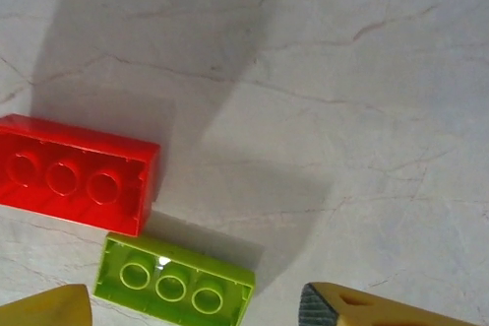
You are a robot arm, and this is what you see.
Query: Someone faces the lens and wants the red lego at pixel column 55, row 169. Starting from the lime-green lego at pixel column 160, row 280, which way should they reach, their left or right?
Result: Right.
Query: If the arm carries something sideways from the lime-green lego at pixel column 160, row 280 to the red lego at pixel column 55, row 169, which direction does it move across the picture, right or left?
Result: Left.
